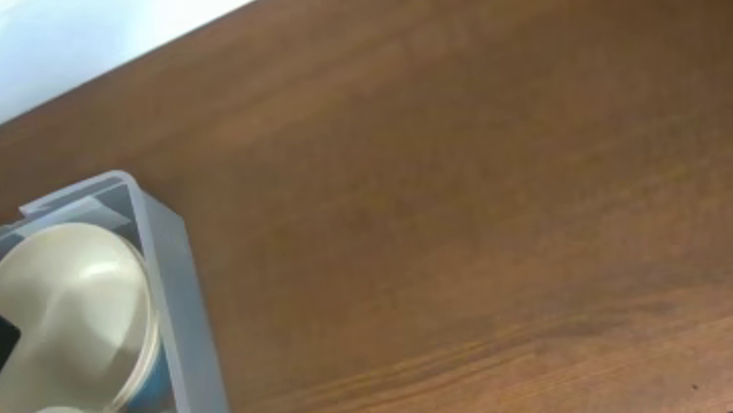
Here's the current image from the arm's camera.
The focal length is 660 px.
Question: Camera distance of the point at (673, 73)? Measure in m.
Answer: The point at (673, 73) sits about 0.53 m away.

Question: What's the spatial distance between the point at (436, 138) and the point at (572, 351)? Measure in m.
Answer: My estimate is 0.21 m.

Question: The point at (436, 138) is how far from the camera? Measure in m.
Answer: 0.57 m or so.

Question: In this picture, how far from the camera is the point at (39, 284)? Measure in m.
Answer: Maybe 0.57 m.

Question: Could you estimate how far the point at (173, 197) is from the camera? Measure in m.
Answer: Roughly 0.63 m from the viewpoint.

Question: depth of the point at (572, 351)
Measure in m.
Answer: That's 0.49 m.

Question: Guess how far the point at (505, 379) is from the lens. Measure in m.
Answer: Maybe 0.50 m.

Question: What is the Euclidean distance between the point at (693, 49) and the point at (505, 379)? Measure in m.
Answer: Around 0.31 m.

